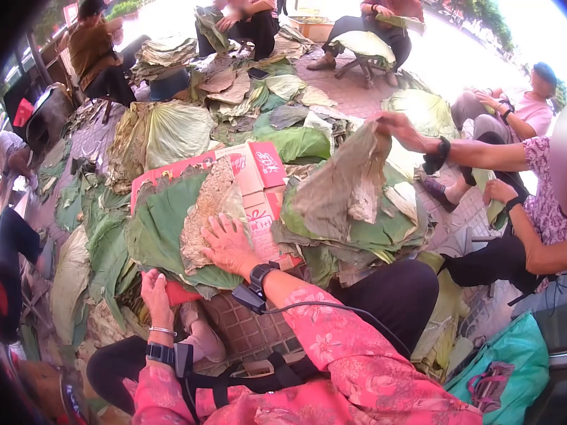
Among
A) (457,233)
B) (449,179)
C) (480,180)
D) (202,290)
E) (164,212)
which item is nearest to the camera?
(202,290)

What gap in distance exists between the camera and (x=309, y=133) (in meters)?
0.74

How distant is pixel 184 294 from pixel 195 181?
0.951ft

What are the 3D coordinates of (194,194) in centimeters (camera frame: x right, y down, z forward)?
(-23.2, -4.7, 53.5)

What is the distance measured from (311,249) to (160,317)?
1.206ft

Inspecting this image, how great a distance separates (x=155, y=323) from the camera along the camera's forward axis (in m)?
0.32

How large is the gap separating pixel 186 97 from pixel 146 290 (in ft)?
3.86

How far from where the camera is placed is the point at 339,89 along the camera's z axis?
118.0 cm

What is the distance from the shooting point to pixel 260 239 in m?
0.52

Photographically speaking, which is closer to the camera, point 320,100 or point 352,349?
point 352,349

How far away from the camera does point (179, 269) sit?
43.8cm

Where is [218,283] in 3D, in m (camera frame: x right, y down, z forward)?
(-0.142, 0.151, 0.436)

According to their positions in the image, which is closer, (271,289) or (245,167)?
(271,289)

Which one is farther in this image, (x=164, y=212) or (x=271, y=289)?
(x=164, y=212)

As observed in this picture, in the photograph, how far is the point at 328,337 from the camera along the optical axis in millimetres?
256

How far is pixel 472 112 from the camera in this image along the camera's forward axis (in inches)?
31.54

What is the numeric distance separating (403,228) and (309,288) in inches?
11.78

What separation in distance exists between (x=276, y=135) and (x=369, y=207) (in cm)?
49.2

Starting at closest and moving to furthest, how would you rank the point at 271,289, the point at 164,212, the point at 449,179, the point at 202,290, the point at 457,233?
the point at 271,289
the point at 202,290
the point at 164,212
the point at 457,233
the point at 449,179

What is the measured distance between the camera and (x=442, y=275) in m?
0.51

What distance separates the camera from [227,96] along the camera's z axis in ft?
3.23

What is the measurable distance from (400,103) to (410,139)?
2.872ft

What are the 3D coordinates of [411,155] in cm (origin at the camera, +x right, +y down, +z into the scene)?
(60.6, -27.8, 88.4)
